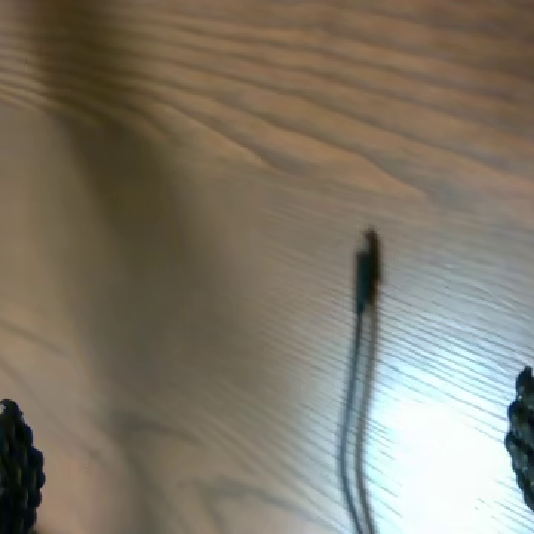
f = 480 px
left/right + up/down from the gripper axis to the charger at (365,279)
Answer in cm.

Right by 5.2 centimeters, down by 3.2 centimeters.

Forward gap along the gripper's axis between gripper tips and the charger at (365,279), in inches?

About 5.4 inches.

